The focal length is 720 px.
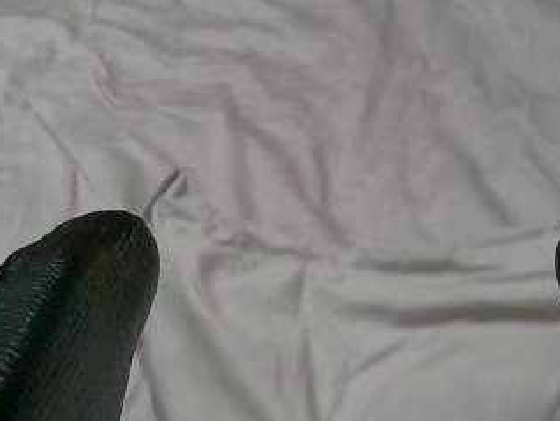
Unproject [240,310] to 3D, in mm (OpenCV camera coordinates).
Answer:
(-22, 58, 415)

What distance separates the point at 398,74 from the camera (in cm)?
74.7

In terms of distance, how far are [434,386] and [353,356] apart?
1.83 inches

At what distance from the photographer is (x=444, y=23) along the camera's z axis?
82.9 cm

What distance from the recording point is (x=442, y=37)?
2.629 ft

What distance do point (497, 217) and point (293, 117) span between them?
252mm

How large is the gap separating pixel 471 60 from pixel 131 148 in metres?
0.365

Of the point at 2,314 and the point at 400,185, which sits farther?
the point at 400,185

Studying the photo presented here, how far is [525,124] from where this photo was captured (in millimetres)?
635

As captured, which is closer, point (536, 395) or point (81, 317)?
point (81, 317)

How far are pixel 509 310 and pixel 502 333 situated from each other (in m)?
0.015

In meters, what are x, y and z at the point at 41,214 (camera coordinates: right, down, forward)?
(-0.205, 0.003, 0.627)

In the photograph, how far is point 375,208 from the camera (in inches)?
22.25

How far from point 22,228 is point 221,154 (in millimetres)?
183

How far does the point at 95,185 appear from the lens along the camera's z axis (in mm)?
651

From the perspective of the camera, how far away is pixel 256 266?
1.481 ft

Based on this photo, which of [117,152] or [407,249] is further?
[117,152]

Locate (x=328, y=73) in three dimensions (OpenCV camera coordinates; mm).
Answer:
(53, -148, 768)

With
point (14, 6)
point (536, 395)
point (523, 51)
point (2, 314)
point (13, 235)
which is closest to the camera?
point (2, 314)

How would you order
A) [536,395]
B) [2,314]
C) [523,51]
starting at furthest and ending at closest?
[523,51] → [536,395] → [2,314]

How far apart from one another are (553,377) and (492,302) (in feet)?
0.172

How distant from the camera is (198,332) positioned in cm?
40.1

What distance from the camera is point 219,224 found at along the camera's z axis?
0.494 meters
